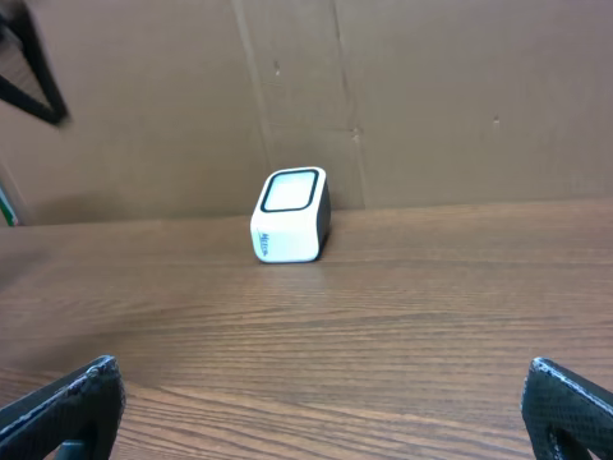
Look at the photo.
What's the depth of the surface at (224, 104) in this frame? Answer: around 660 mm
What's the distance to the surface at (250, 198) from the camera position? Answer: around 721 mm
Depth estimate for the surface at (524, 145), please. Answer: around 540 mm
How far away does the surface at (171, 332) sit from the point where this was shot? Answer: around 451 mm
